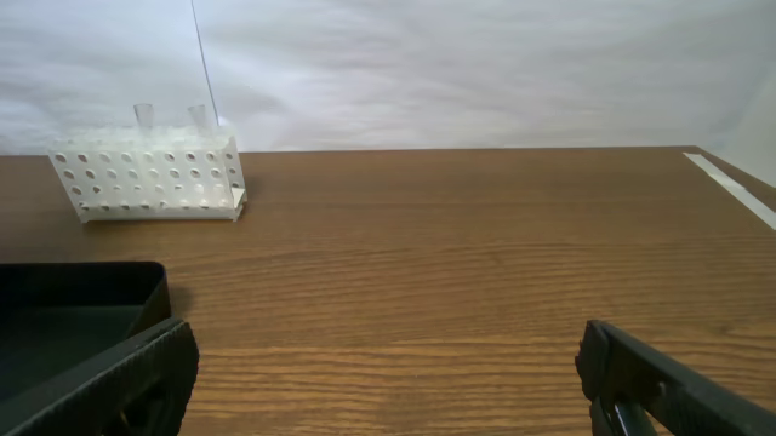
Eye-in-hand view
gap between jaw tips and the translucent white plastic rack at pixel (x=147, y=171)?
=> 42.0 centimetres.
